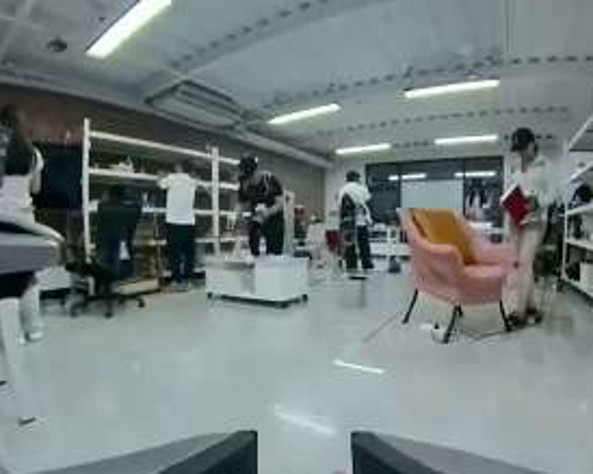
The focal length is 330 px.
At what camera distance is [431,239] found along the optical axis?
2250 millimetres

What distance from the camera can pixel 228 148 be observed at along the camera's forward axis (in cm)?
587.3

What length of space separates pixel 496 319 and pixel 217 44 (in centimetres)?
405.3

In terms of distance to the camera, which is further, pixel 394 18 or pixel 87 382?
pixel 394 18

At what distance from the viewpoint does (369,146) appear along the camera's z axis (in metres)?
5.570

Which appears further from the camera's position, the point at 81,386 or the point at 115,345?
the point at 115,345

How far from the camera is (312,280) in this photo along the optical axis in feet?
14.702

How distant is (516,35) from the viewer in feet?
9.896

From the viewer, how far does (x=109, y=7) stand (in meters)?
2.639

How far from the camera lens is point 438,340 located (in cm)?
194.3

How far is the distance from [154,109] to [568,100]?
6.401 meters

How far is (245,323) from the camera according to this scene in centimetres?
241.5

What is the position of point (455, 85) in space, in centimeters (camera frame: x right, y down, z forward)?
(195.3, -191.6, 369.8)

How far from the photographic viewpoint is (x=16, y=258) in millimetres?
233

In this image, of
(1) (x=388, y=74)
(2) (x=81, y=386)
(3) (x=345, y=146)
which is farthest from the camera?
(3) (x=345, y=146)

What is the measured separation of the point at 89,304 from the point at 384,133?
503.3cm

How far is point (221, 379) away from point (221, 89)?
4.554 metres

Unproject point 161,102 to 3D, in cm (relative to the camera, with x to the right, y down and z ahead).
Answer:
(-199.6, -202.6, 455.9)

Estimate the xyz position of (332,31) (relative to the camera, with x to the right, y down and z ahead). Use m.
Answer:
(0.394, -2.324, 3.411)

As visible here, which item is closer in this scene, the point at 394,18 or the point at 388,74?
the point at 394,18

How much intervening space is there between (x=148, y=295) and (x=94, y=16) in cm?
304.5

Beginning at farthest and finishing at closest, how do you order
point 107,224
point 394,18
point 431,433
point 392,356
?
point 394,18
point 107,224
point 392,356
point 431,433

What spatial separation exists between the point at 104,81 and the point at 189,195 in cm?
215.5
